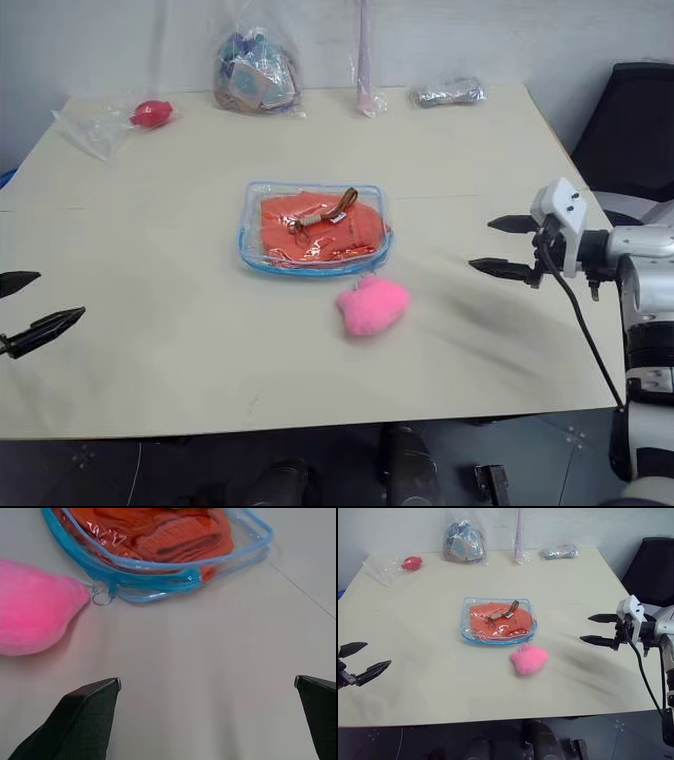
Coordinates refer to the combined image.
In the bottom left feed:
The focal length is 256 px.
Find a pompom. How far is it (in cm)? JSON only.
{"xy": [32, 605], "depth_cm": 16.2}
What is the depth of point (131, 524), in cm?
25.4
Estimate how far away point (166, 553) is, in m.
0.245
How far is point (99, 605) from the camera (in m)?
0.234
